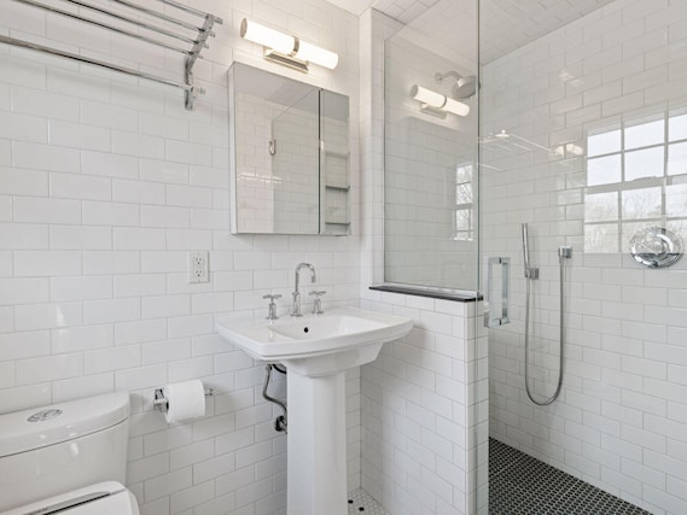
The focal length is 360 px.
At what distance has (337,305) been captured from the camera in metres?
1.93

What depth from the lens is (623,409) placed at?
5.61ft

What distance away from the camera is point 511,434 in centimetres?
167

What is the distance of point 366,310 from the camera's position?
6.20 ft

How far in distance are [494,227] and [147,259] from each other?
4.82ft

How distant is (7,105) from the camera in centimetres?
116

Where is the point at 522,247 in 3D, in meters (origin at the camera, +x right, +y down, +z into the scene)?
(0.90, -0.05, 1.82)

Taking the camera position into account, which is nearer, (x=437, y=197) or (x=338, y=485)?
(x=338, y=485)

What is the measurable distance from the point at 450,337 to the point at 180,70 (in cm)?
154

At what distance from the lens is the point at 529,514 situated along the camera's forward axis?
5.10ft

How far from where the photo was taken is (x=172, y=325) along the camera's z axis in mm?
1452

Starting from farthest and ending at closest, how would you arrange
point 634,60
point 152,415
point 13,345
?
point 634,60, point 152,415, point 13,345

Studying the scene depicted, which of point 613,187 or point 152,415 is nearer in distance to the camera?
point 152,415

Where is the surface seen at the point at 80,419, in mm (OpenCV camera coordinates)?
(-813, 499, 1123)

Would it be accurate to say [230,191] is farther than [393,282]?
No

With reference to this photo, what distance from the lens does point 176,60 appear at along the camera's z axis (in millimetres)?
1452

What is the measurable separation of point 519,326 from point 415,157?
1.00 meters

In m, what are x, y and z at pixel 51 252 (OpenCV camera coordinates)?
(-0.98, -0.02, 1.22)

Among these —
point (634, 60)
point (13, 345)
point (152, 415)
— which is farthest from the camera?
point (634, 60)

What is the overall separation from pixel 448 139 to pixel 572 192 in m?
0.71

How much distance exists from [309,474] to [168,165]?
4.39 feet

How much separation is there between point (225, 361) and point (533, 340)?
59.0 inches

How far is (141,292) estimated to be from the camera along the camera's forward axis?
1386 mm
